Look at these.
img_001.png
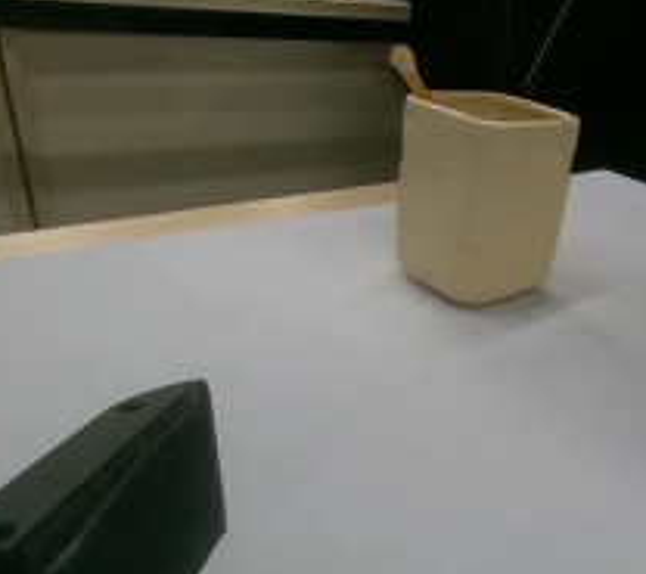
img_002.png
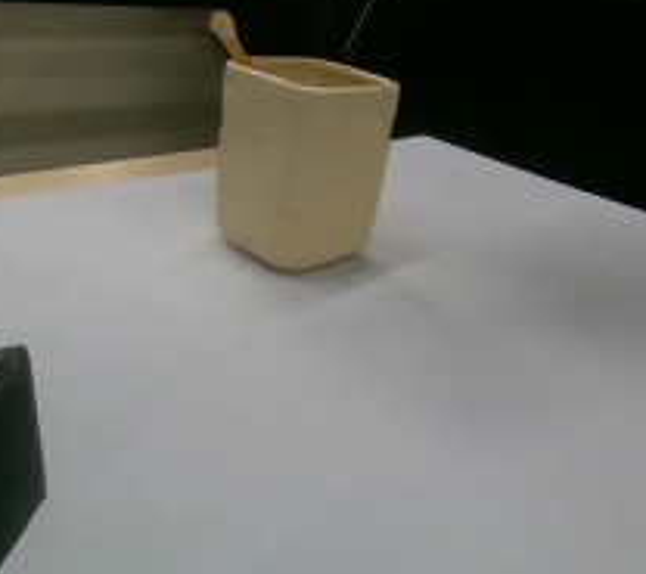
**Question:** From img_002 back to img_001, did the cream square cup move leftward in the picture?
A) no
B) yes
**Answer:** A

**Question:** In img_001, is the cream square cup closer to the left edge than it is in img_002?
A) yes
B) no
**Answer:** B

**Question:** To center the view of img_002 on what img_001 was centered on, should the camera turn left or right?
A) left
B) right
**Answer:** A

